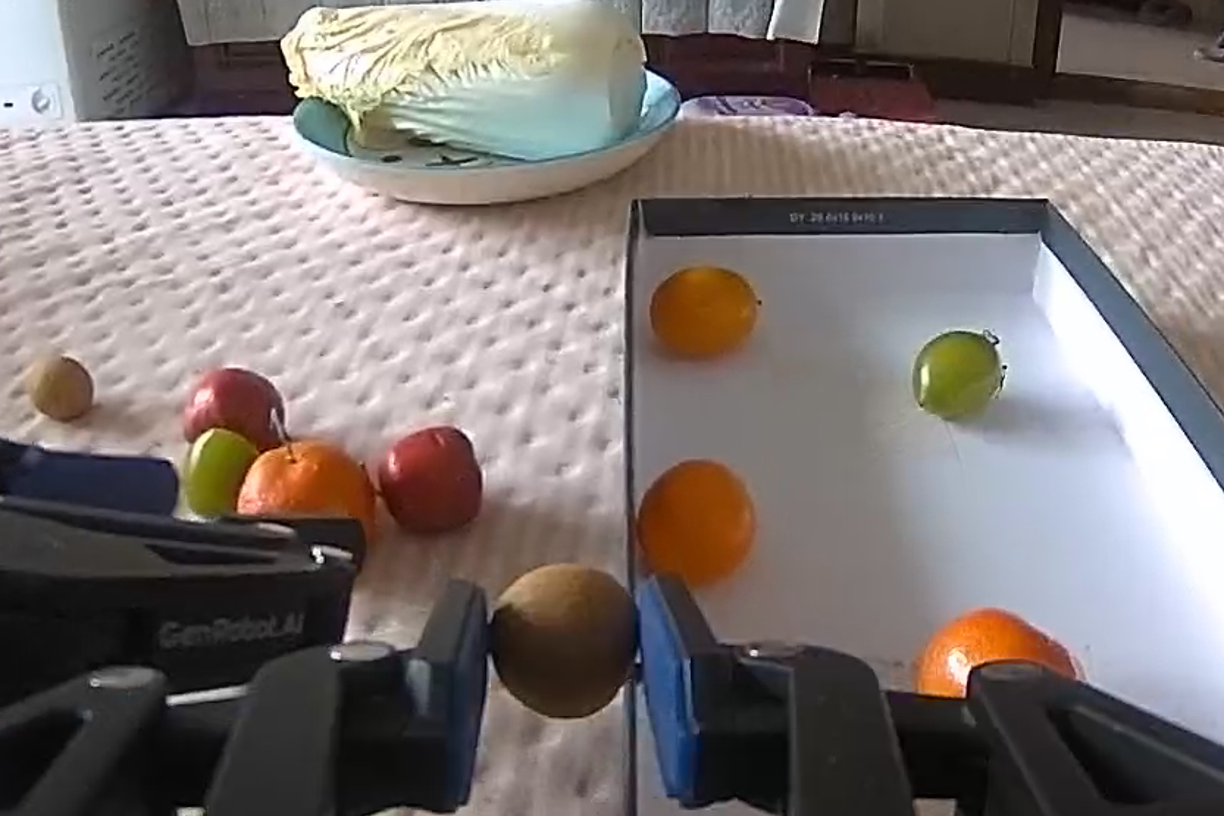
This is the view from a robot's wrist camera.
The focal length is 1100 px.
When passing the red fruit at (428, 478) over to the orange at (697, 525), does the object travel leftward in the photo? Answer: no
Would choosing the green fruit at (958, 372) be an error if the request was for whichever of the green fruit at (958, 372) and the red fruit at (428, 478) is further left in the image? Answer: yes
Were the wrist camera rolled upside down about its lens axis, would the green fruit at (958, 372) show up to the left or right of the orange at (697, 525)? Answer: left
